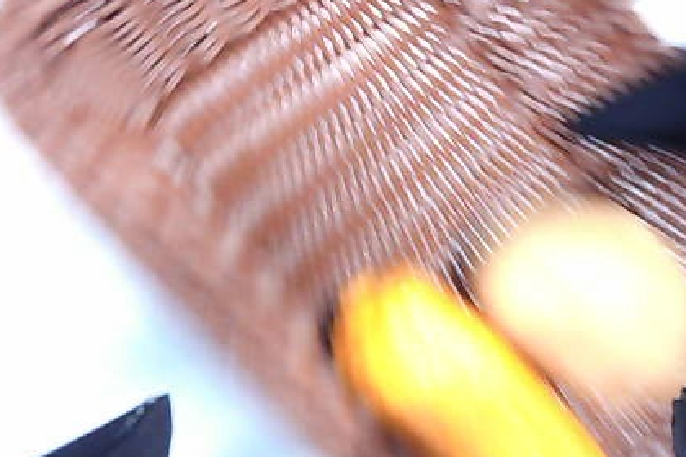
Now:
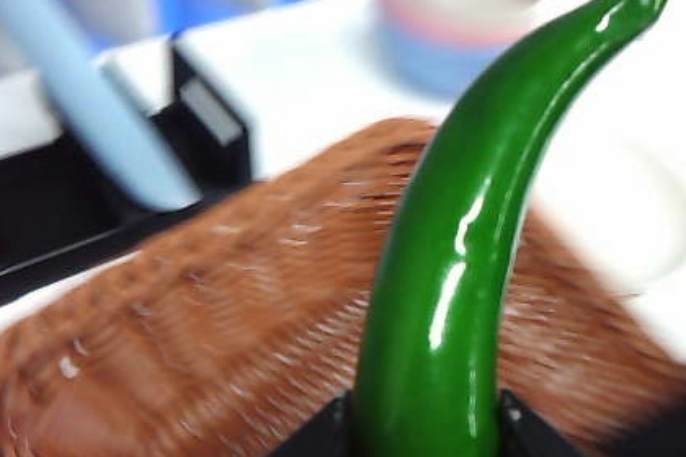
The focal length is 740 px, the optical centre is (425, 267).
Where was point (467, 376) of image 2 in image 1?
moved
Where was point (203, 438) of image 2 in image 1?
[210, 119]
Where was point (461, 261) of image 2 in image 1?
moved
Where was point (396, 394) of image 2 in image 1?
moved
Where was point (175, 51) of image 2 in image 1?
out of view
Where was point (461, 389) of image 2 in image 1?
moved
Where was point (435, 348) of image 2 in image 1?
moved
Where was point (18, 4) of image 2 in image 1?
out of view
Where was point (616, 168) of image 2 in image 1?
out of view
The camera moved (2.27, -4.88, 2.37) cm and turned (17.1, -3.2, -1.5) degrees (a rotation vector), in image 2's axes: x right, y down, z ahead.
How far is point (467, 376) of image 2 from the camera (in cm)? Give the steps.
In image 1: it moved, so can't triangulate
Depth ≈ 10.6 cm
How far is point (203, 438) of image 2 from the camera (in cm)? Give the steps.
In image 1: (210, 119)
Lens distortion: small
With the camera's turn undone = (210, 119) rotated by (-17.1, 3.2, 1.5) degrees = (258, 338)
Shift in y = 338 - 438 = -100 px
Pixels from centre = 338 - 267 = 71 px
Depth = (focal length × move down - pixels from centre × move ahead) / shift = (740 × (-4.88) - 71 × 2.37) / (-100) = (-3611.2 - 168.27) / (-100) = -3779.47 / (-100) = 37.8 cm
